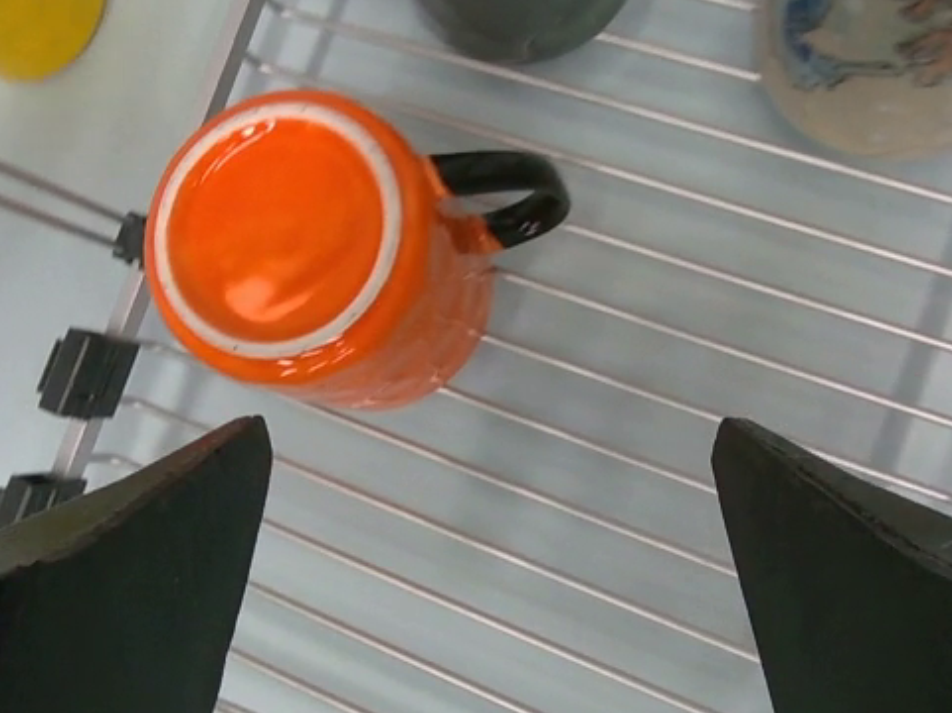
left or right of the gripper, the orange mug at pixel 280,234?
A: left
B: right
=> A
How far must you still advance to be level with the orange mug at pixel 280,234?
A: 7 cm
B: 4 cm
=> A
